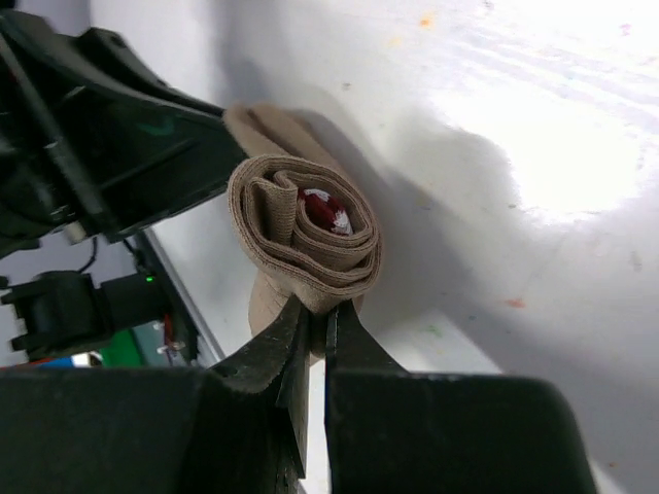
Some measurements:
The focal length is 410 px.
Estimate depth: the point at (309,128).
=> 0.188 meters.
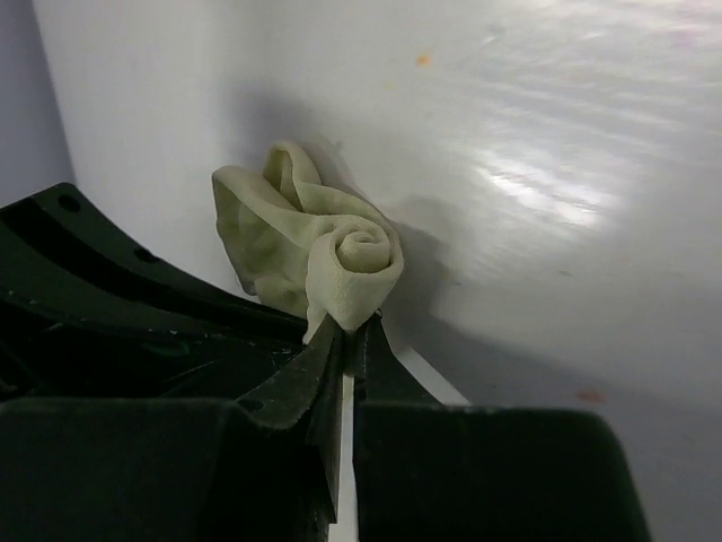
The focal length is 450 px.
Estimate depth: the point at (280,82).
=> 0.161 meters.
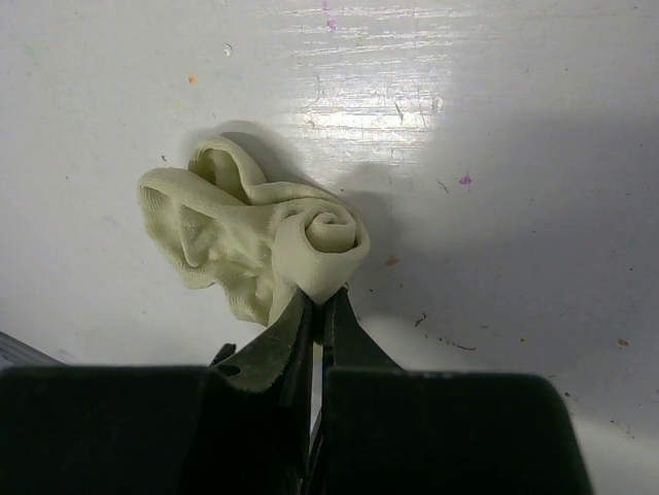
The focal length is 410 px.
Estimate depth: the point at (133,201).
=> 0.198 meters.
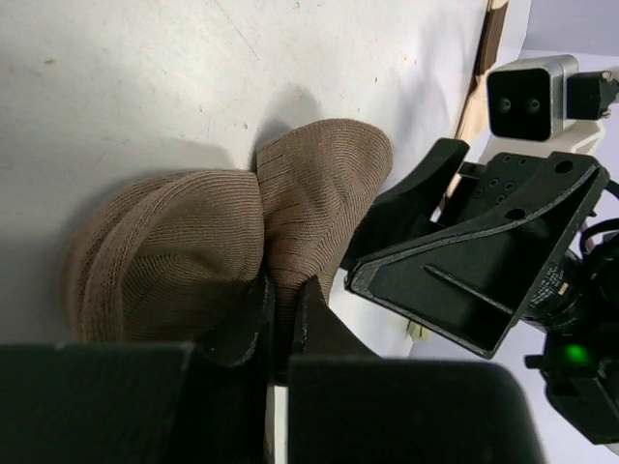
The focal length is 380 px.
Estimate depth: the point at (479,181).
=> 0.216 meters.
